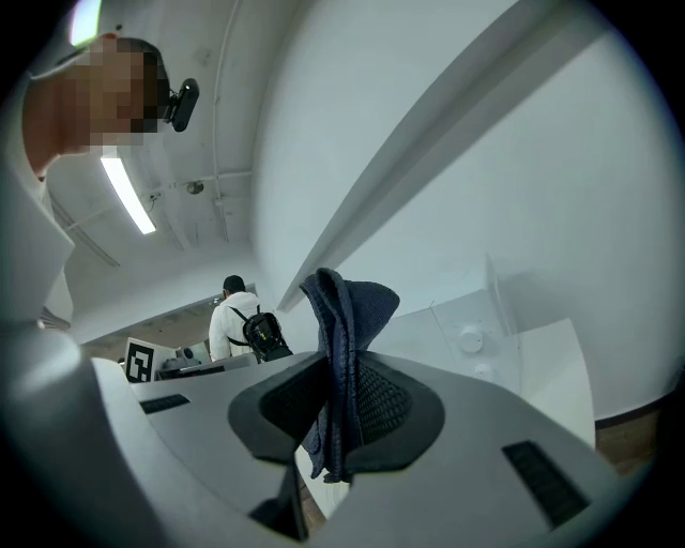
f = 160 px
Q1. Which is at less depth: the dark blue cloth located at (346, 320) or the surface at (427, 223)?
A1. dark blue cloth located at (346, 320)

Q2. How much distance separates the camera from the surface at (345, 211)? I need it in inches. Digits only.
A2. 31.5

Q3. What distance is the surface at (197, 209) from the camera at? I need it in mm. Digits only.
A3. 2025

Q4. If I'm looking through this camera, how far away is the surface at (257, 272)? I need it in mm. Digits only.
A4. 3060

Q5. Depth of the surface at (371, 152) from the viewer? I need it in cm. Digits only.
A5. 50.4

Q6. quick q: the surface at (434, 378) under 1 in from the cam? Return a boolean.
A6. False

